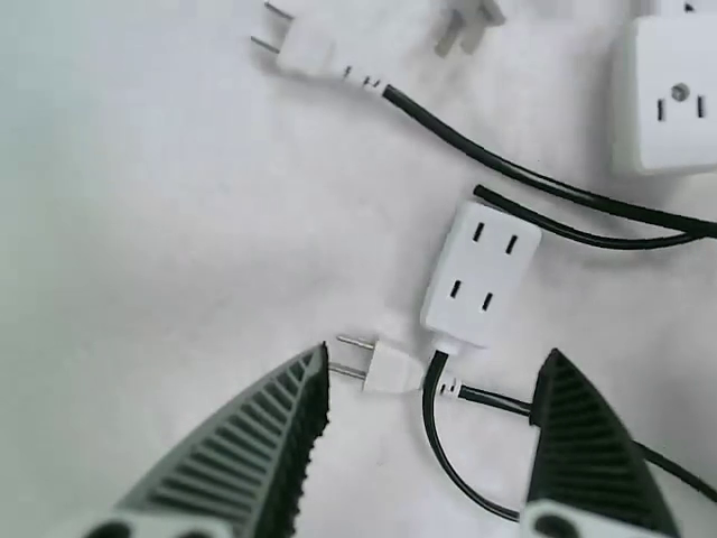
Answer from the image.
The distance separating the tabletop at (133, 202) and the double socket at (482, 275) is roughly 12.7 centimeters.
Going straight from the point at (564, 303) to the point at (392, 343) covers 6.3 centimeters.
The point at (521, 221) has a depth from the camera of 17.4 centimeters.
